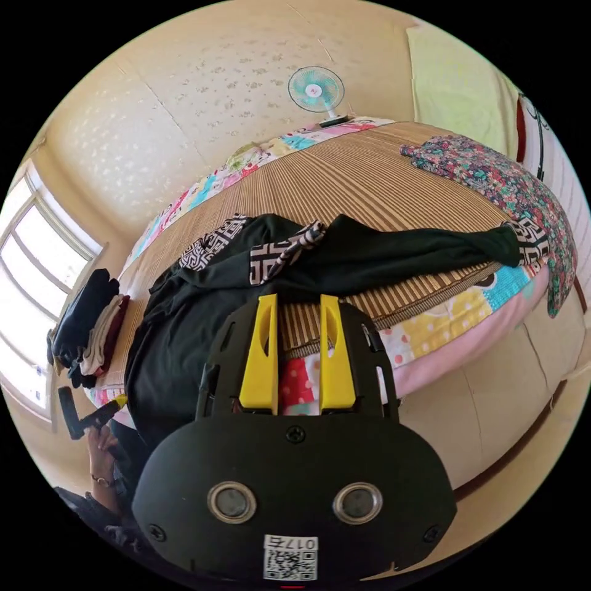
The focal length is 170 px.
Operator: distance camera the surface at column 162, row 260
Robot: about 59.4 cm
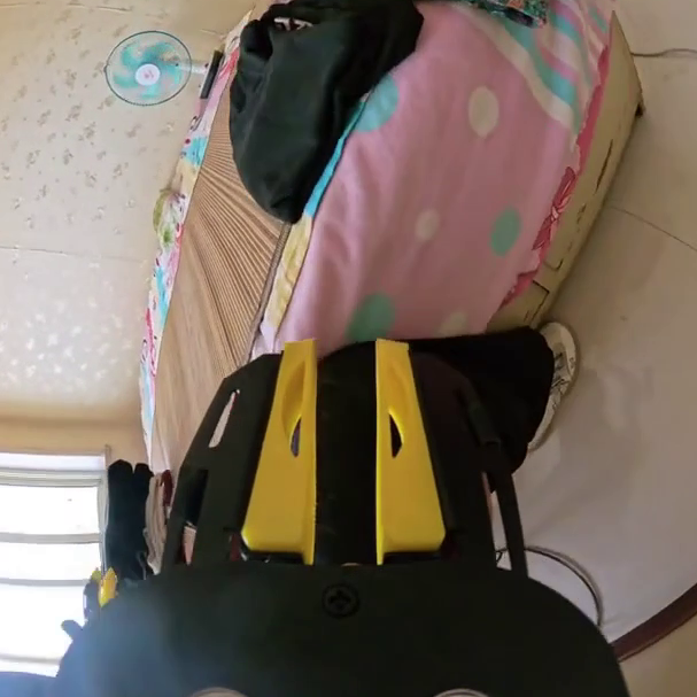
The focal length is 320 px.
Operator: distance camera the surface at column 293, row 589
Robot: about 4.5 cm
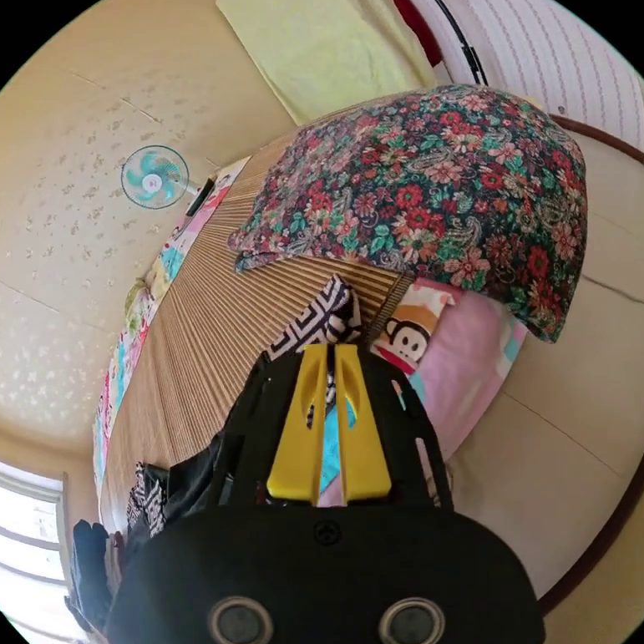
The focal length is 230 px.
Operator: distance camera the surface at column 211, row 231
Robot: about 78.2 cm
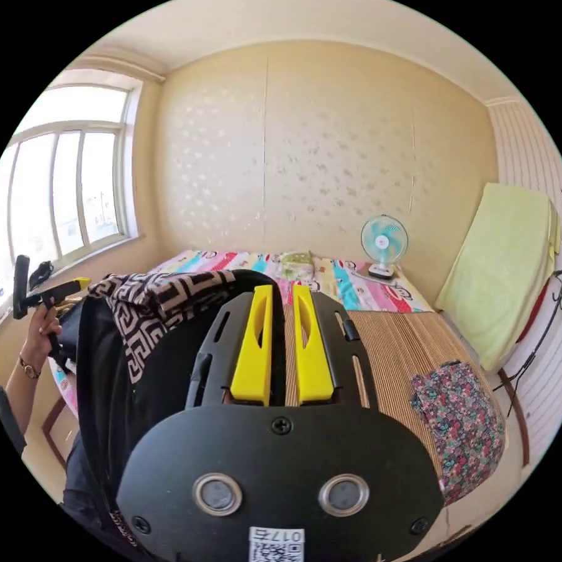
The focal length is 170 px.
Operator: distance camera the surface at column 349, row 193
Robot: about 146.2 cm
